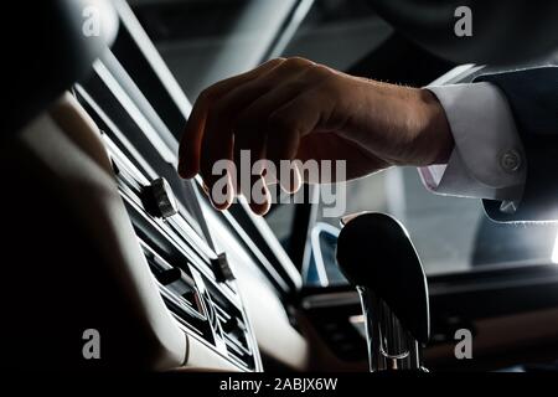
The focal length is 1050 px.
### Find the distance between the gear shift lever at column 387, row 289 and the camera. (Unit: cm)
The depth is 66.5 cm.

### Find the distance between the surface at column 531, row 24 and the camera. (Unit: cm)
The depth is 106.1 cm.

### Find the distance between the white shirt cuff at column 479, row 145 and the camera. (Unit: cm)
The depth is 80.6 cm.

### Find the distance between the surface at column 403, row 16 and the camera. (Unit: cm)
The depth is 107.3 cm.

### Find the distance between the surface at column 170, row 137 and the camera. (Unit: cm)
The depth is 99.8 cm.

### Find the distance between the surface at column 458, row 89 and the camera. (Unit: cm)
The depth is 80.4 cm.

